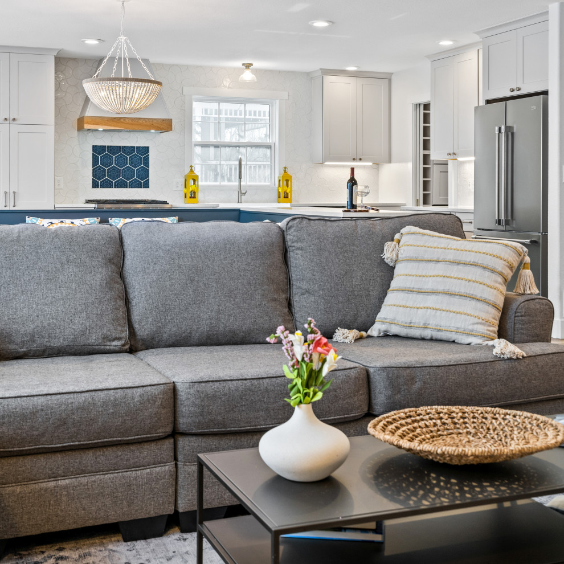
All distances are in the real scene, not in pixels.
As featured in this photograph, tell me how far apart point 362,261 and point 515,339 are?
2.22 feet

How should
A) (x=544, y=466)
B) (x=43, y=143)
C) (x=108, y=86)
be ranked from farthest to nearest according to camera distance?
(x=43, y=143) > (x=108, y=86) > (x=544, y=466)

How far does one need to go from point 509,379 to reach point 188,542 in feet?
3.85

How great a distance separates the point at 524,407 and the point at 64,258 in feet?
5.63

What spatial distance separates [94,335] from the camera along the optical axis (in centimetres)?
239

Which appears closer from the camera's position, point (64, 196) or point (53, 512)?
point (53, 512)

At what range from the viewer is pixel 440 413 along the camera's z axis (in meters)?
1.63

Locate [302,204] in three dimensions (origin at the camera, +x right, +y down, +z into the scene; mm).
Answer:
(244, -914, 7941)

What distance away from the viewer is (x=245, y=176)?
26.7ft

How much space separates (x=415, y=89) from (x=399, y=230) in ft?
17.5

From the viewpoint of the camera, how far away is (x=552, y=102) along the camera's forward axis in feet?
16.7

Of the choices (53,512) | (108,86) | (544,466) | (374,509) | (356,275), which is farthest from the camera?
(108,86)

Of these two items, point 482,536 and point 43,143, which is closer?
point 482,536

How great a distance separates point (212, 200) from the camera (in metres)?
7.82

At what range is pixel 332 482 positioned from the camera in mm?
1380

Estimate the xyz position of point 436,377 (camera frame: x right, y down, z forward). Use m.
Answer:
(0.50, 0.31, 2.19)

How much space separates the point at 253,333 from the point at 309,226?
0.52m

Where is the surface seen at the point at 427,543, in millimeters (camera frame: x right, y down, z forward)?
(308, 553, 1431)

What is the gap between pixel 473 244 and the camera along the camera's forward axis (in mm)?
2680

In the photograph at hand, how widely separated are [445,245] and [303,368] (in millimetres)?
1526

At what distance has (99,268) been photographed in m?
2.48

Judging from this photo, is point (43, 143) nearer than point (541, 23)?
No

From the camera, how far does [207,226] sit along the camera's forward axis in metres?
2.72
